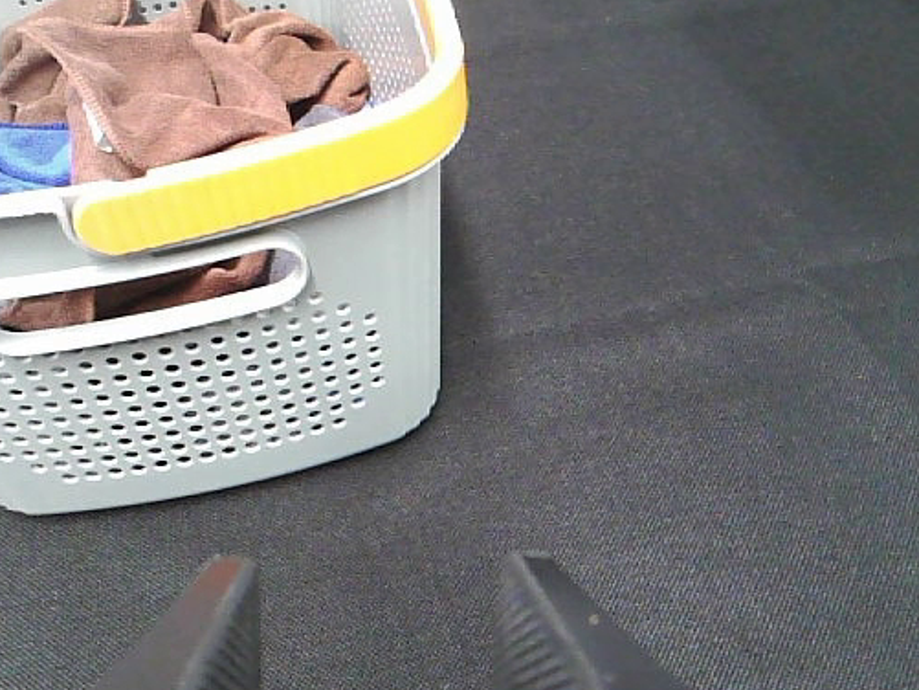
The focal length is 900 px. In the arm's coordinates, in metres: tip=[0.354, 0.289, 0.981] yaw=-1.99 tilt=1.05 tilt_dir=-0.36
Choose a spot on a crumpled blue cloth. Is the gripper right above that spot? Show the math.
Crumpled blue cloth: at (6, 158)
Where the gripper would land: below the picture
Error right in the picture ≈ -0.212 m
Error up in the picture ≈ 0.352 m
Picture right, in the arm's axes = (cos(yaw), sin(yaw)) = (cos(-1.99), sin(-1.99)) = (-0.407, -0.913)
Picture up, in the arm's axes = (-sin(yaw), cos(yaw)) = (0.913, -0.407)
Move = error right × picture right + error up × picture up = -0.212 × (-0.407, -0.913) + 0.352 × (0.913, -0.407) = (0.408, 0.050) m
New position = tip + move = (0.354, 0.289) + (0.408, 0.050) = (0.762, 0.339) m
Distance to move = √(0.408² + 0.050²) = 0.411 m
Lined up (within 0.02 m)? 0.411 ≥ 0.02, so no
